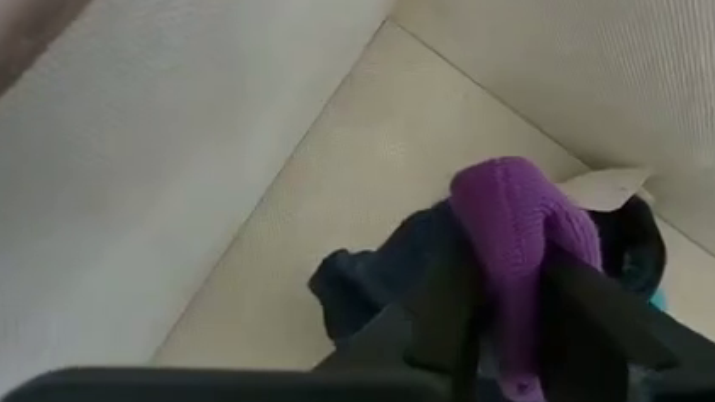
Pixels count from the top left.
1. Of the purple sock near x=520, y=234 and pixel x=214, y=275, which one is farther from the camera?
pixel x=214, y=275
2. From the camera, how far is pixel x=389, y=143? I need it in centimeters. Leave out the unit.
26.8
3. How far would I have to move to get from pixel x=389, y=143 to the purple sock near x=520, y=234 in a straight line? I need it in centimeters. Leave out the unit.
18.4
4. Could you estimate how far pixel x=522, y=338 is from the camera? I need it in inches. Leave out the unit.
3.5
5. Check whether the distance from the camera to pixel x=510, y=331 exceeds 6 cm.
Yes.
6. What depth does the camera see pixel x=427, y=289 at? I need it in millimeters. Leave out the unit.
79
